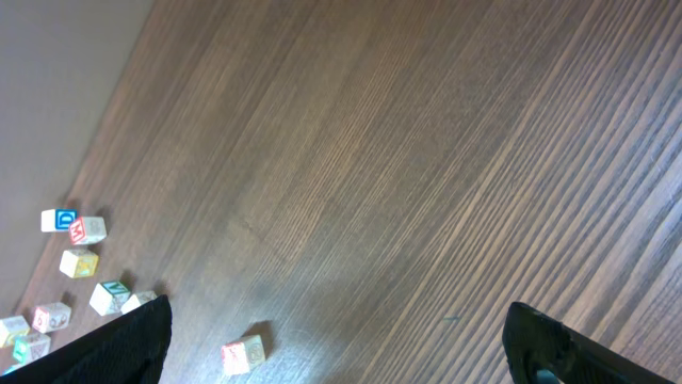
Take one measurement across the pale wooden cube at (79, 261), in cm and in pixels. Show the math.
Physical size ≈ 3.8 cm
Edges: (79, 250), (79, 277)
Size in pixels = 277 − 250 = 27 px
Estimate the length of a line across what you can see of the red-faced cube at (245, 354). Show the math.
Physical size ≈ 4.1 cm
Edges: (223, 360), (264, 350)
Size in pixels = √((264 − 223)² + (360 − 350)²) = 42 px
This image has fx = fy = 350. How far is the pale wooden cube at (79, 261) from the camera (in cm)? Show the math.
Depth = focal length × physical size ÷ size in pixels = 350 × 3.8 ÷ 27 = 49.3 cm
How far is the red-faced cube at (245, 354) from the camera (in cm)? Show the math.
Depth = focal length × physical size ÷ size in pixels = 350 × 4.1 ÷ 42 = 34.2 cm
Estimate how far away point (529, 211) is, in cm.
29.2
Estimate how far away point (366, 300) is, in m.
0.337
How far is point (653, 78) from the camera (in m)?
0.268
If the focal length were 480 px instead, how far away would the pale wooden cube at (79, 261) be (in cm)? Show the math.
Depth = focal length × physical size ÷ size in pixels = 480 × 3.8 ÷ 27 = 67.6 cm
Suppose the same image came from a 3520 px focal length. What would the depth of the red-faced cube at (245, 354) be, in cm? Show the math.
Depth = focal length × physical size ÷ size in pixels = 3520 × 4.1 ÷ 42 = 343.6 cm
